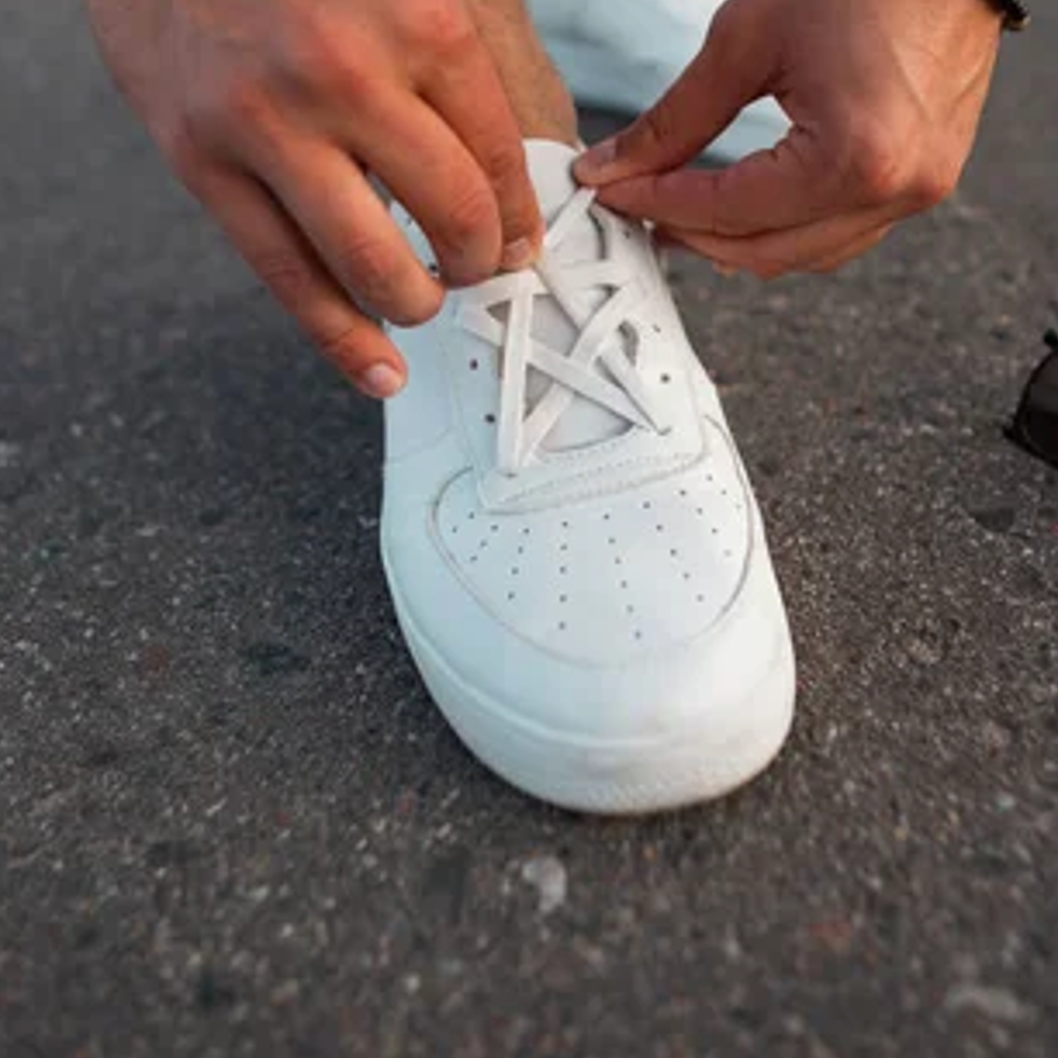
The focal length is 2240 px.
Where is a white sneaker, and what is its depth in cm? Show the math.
Location: (582, 530)
Endpoints: (534, 143), (644, 807)
Size in the image = sqrt((644 - 534)**2 + (807 - 143)**2) = 673 px
Physical size ~ 19.7 cm
Distance from the camera = focal length * physical size / size in the image = 2240 * 19.7 / 673 = 65.6 cm
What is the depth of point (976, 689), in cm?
65.3
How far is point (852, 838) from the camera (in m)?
0.608
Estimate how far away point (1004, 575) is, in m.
0.694
